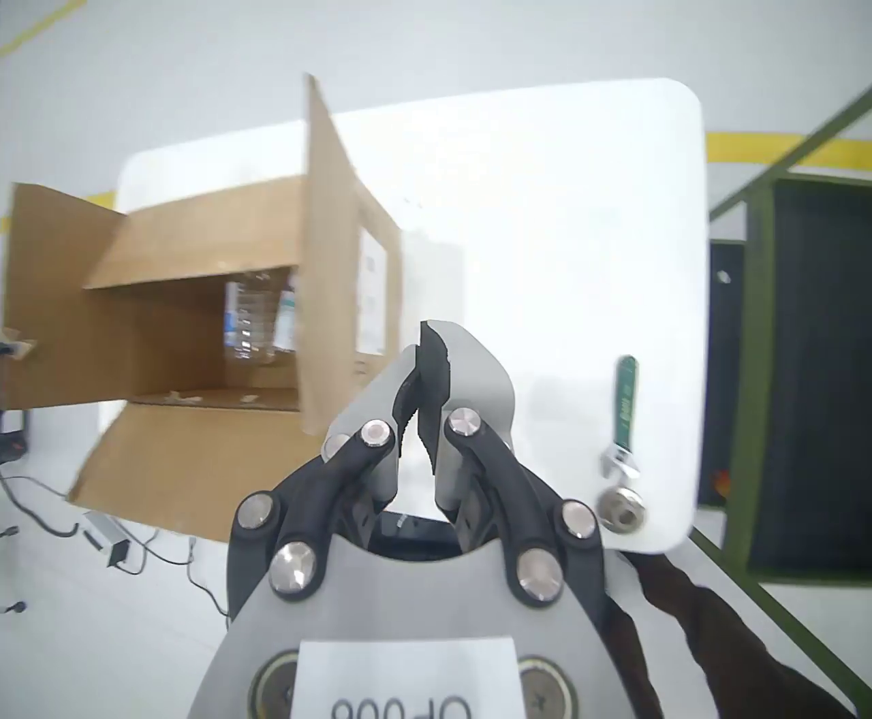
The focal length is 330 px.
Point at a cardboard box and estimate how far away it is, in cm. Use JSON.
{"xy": [204, 233], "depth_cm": 32.4}
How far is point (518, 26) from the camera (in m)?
1.05
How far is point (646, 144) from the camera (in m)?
0.39
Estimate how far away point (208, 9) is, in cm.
138.0
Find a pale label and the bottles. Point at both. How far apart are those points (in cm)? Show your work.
Pale label: pixel (370, 298), depth ≈ 34.4 cm
Bottles: pixel (254, 314), depth ≈ 45.8 cm
Offset in the image plane ≈ 18.3 cm
Depth offset = 45.8 − 34.4 = 11.4 cm
Straight-line distance = √(offset in the image plane² + depth offset²) = √(18.3² + 11.4²) = 21.6 cm
